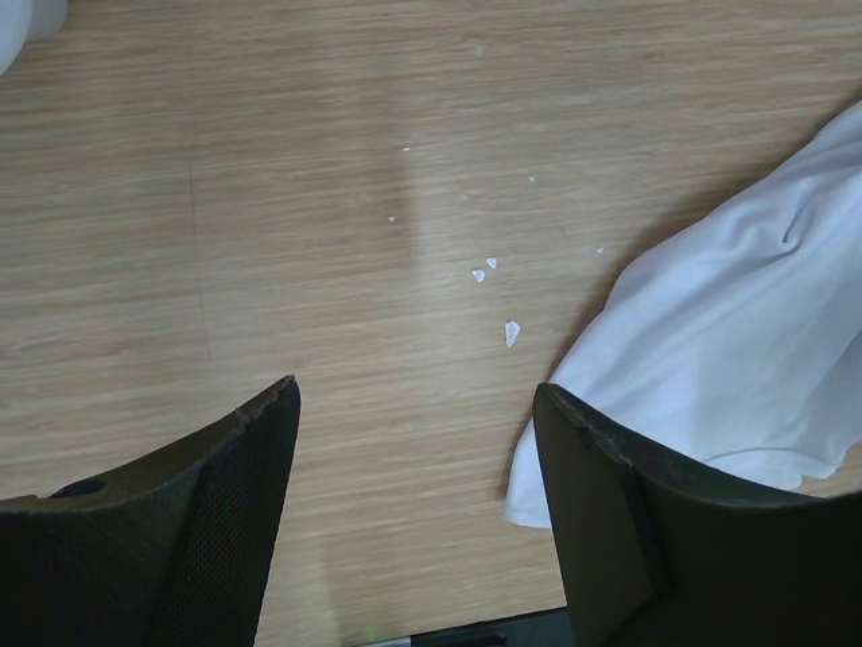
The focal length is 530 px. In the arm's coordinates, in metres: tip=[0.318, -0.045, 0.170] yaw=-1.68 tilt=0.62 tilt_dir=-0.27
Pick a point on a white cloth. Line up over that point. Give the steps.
White cloth: pixel (722, 347)
Where the gripper would land: (389, 284)
Offset right in the picture ≈ 0.209 m
Offset up in the picture ≈ -0.042 m
Picture right, in the arm's axes = (cos(yaw), sin(yaw)) = (cos(-1.68), sin(-1.68)) = (-0.109, -0.994)
Picture up, in the arm's axes = (-sin(yaw), cos(yaw)) = (0.994, -0.109)
Move = offset right * picture right + offset up * picture up = 0.209 * (-0.109, -0.994) + (-0.042) * (0.994, -0.109) = (-0.065, -0.203) m
Goal = tip + move = (0.318, -0.045) + (-0.065, -0.203) = (0.253, -0.248) m
Distance to move = sqrt((-0.065)^2 + (-0.203)^2) = 0.213 m
Lined up already (within 0.02 m)? 0.213 >= 0.02, so no
